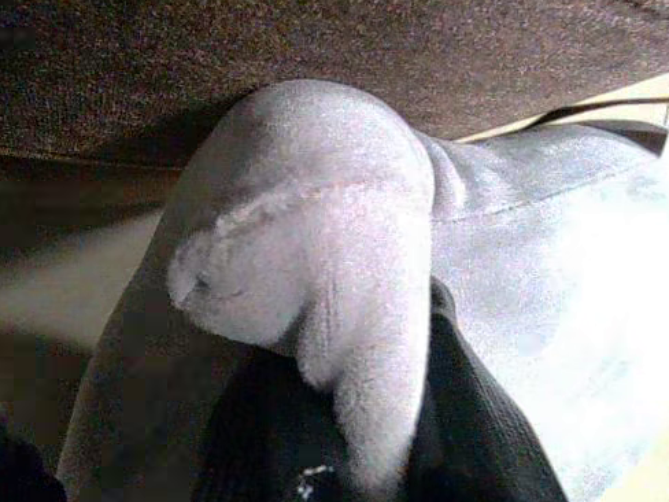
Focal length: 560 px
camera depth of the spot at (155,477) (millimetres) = 94
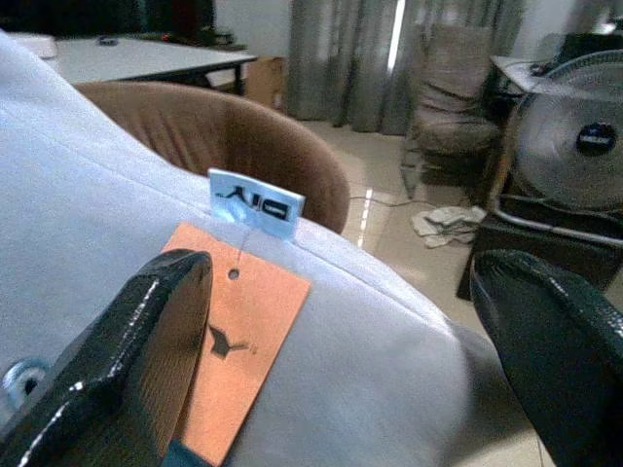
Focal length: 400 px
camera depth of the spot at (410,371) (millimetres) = 98
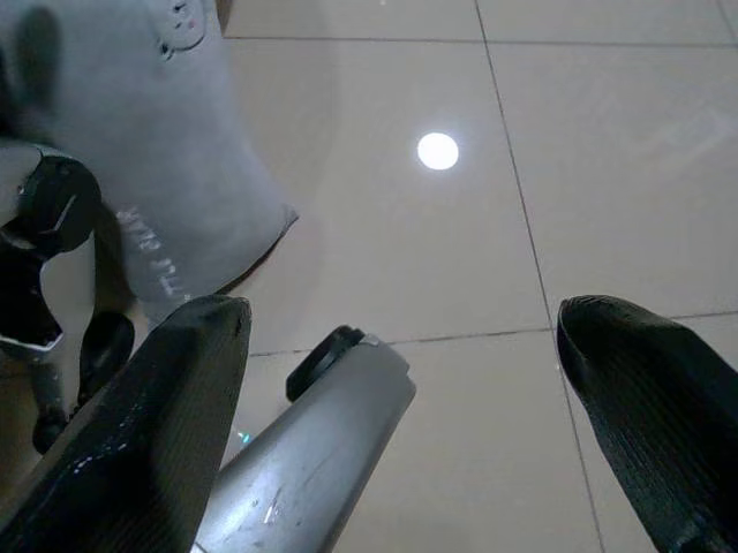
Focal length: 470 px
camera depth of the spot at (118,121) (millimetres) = 456
